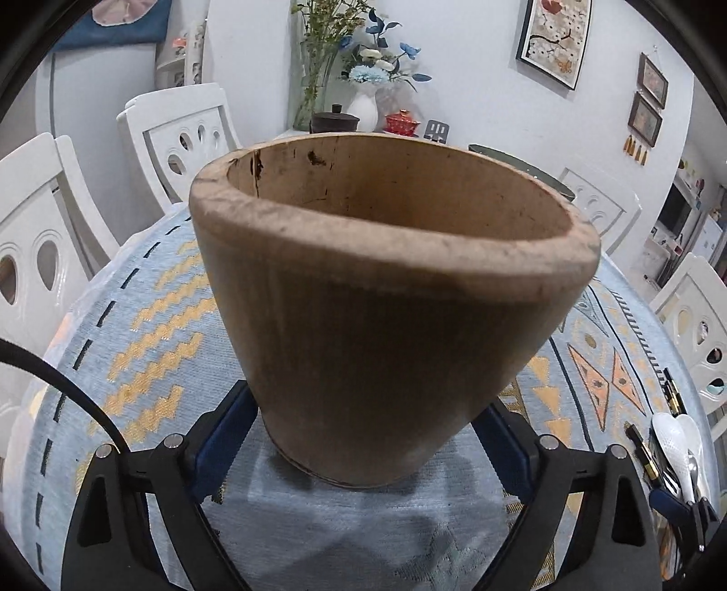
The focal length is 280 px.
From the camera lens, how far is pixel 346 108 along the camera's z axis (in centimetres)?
74.6

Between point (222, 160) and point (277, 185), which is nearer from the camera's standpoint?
point (222, 160)

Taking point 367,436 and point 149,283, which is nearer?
point 367,436

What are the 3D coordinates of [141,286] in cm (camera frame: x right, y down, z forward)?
(-19.0, -1.9, 18.9)

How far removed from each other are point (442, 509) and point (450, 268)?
146mm

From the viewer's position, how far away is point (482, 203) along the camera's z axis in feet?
0.297

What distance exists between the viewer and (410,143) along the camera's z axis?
0.303ft

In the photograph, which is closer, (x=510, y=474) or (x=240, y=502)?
(x=510, y=474)

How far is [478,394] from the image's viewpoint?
0.191 ft

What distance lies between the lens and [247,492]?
11.2 centimetres

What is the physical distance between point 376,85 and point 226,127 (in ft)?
1.460

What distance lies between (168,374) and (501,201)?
0.198 m

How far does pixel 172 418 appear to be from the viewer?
0.128 metres

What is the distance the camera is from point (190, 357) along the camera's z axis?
0.158 m

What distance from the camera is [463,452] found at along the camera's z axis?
0.145 metres

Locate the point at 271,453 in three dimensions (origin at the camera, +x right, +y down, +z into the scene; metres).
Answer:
(-0.046, 0.074, 0.127)

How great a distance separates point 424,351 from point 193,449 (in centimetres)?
7.5
